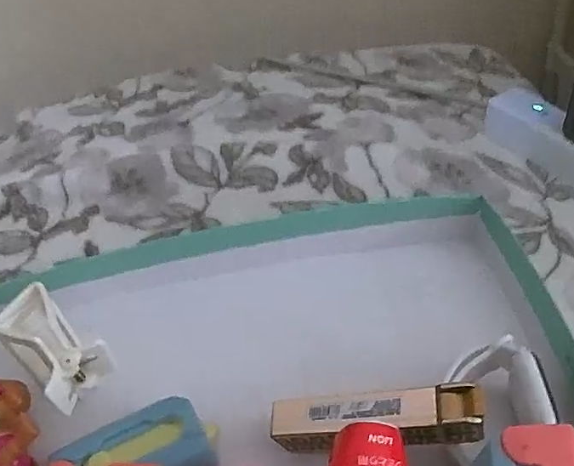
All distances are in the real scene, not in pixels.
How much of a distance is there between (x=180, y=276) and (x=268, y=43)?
343 mm

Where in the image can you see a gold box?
(375, 415)

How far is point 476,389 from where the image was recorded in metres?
0.167

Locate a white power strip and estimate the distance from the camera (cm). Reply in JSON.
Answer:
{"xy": [554, 143], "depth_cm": 32.8}

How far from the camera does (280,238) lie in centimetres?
27.1

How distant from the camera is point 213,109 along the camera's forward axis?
0.429 m

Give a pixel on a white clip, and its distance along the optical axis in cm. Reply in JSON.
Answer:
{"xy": [48, 347], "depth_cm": 20.0}

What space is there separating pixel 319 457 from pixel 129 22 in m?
0.471

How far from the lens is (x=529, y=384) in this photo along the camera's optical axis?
7.00 inches

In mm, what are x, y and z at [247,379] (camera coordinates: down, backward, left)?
(65, -226, 18)

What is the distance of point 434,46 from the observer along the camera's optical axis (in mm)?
509

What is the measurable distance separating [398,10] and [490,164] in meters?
0.260

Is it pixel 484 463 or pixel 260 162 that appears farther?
pixel 260 162

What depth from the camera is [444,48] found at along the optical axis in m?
0.504

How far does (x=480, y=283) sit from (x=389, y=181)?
0.099 meters

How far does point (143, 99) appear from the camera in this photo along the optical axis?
18.29 inches

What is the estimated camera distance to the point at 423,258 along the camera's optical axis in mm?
274

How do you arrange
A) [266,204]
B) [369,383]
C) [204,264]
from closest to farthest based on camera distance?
[369,383], [204,264], [266,204]

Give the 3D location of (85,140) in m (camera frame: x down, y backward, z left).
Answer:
(-0.087, -0.421, 0.166)

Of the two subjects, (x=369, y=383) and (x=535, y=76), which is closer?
(x=369, y=383)

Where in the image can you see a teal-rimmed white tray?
(545,283)
